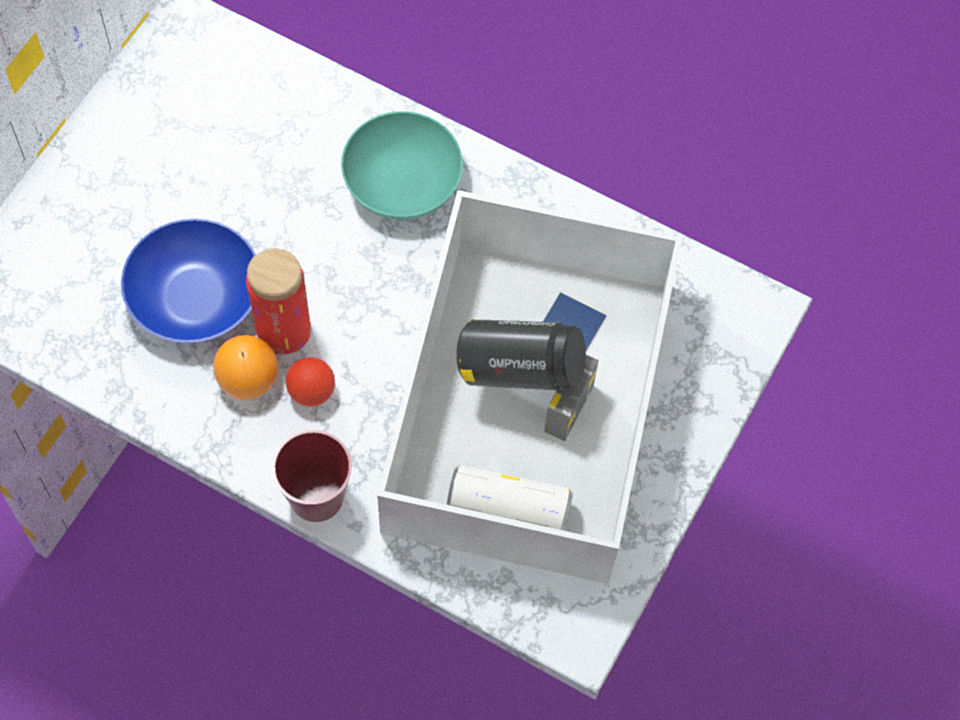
How much farther than the bowl near (401, 164) is point (857, 483) from the camera? Tell me briefly.
Answer: My estimate is 0.76 meters.
How much farther than the jar near (279, 300) is point (639, 209) from the camera? Tell me briefly.
Answer: My estimate is 1.19 meters.
How much farther than the ball near (310, 381) is point (584, 30) from the camera? Tell me briefly.
Answer: My estimate is 1.30 meters.
How much farther than point (613, 469) is point (462, 681) from the camera? Tell me briefly.
Answer: My estimate is 0.76 meters.
